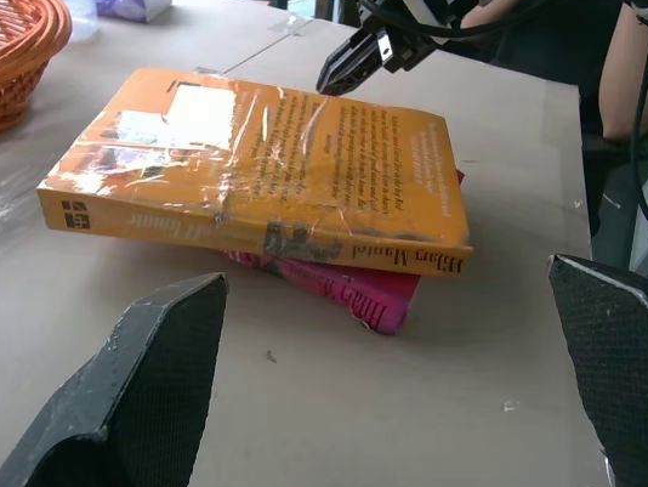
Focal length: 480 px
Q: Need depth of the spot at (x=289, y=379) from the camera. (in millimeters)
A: 217
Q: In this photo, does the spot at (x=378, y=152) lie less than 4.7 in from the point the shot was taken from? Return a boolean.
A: false
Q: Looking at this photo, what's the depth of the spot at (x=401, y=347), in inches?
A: 9.3
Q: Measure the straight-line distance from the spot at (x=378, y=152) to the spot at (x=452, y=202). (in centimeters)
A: 5.5
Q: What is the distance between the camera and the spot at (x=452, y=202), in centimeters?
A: 25.2
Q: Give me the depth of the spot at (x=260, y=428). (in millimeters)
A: 198
